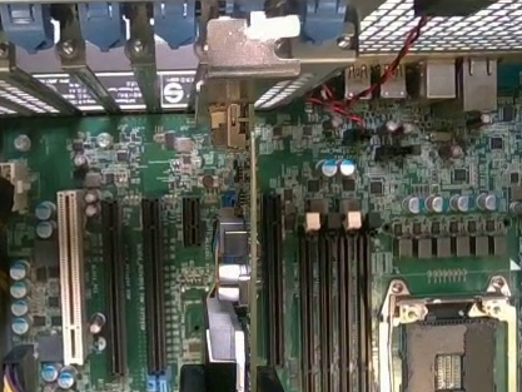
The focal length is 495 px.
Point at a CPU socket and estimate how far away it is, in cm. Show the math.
Position in the image: (448, 364)
Edge pixels: (377, 364), (515, 361)
Size in the image = √((515 − 377)² + (364 − 361)²) = 138 px
True size ≈ 7.6 cm
Distance = focal length × true size / size in the image = 495 × 7.6 / 138 = 27.3 cm
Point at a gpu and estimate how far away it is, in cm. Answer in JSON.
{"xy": [225, 322], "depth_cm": 13.6}
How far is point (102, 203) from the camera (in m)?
0.243
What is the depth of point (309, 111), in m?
0.256
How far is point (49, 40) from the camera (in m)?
0.135
